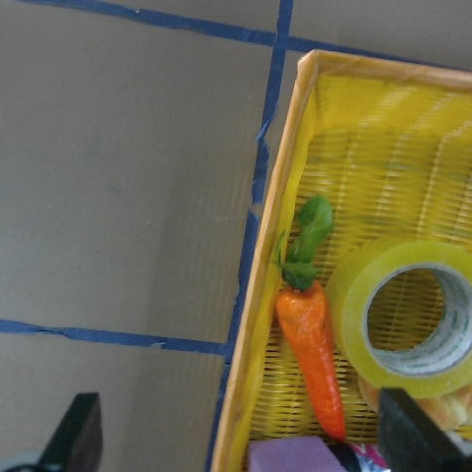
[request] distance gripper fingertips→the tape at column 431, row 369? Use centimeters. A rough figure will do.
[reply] about 22 centimeters
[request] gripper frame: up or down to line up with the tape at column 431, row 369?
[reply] down
